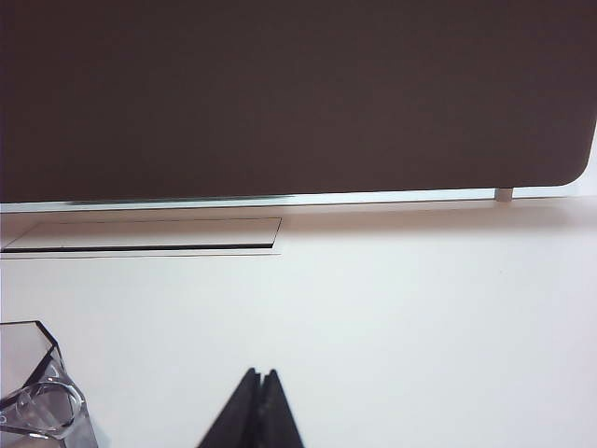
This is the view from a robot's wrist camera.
Not the pixel distance, the real one: how far is the spot at column 173, row 329 from the mug @ column 37, row 397 in metres? Digits only.

0.196

Who's closer to the camera, the mug @ column 37, row 397 or the spot at column 555, row 427?

mug @ column 37, row 397

So which is further, the spot at column 173, row 329 or the spot at column 287, row 82?

spot at column 287, row 82

